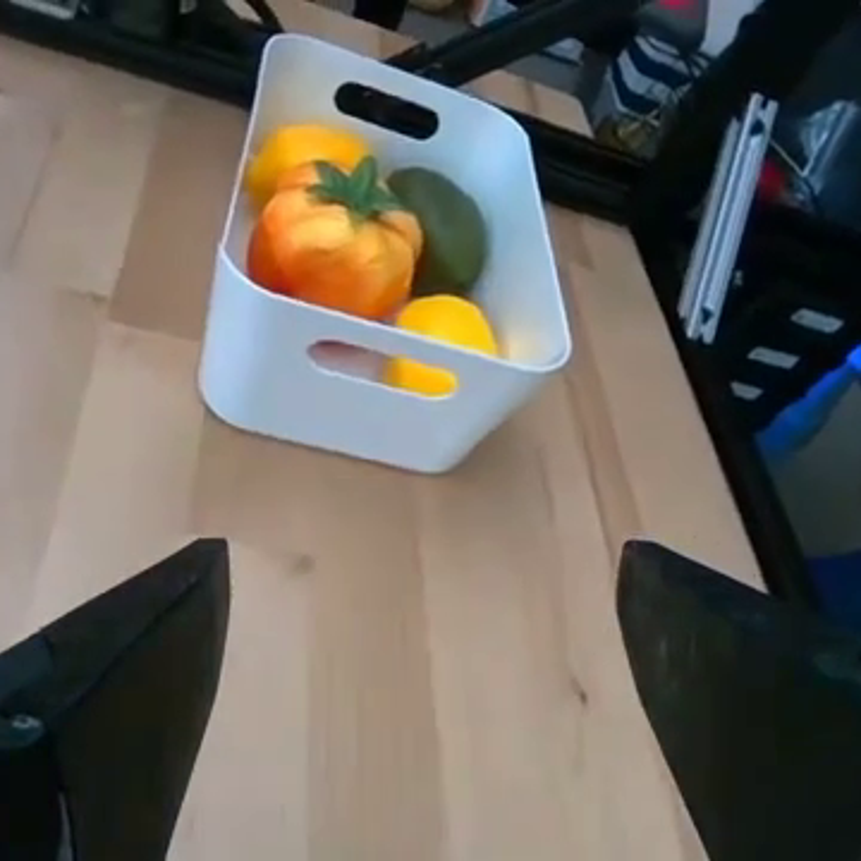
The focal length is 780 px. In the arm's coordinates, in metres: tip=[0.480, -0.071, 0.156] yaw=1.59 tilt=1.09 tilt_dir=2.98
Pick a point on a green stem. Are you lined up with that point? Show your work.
Green stem: at (355, 190)
Where the gripper would land if lowered vertically: (211, 848)
Error right in the picture ≈ 0.017 m
Error up in the picture ≈ 0.249 m
Picture right, in the arm's axes = (cos(yaw), sin(yaw)) = (cos(1.59), sin(1.59)) = (-0.019, 1.000)
Picture up, in the arm's axes = (-sin(yaw), cos(yaw)) = (-1.000, -0.019)
Move = error right × picture right + error up × picture up = 0.017 × (-0.019, 1.000) + 0.249 × (-1.000, -0.019) = (-0.249, 0.012) m
Goal = tip + move = (0.480, -0.071) + (-0.249, 0.012) = (0.231, -0.059) m
Distance to move = √((-0.249)² + 0.012²) = 0.249 m
Lined up (within 0.02 m)? 0.249 ≥ 0.02, so no
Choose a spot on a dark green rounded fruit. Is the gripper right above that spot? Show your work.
Dark green rounded fruit: at (448, 228)
Where the gripper would land if lowered vertically: (211, 848)
Error right in the picture ≈ 0.072 m
Error up in the picture ≈ 0.272 m
Picture right, in the arm's axes = (cos(yaw), sin(yaw)) = (cos(1.59), sin(1.59)) = (-0.019, 1.000)
Picture up, in the arm's axes = (-sin(yaw), cos(yaw)) = (-1.000, -0.019)
Move = error right × picture right + error up × picture up = 0.072 × (-0.019, 1.000) + 0.272 × (-1.000, -0.019) = (-0.273, 0.067) m
Goal = tip + move = (0.480, -0.071) + (-0.273, 0.067) = (0.207, -0.004) m
Distance to move = √((-0.273)² + 0.067²) = 0.281 m
Lined up (within 0.02 m)? 0.281 ≥ 0.02, so no
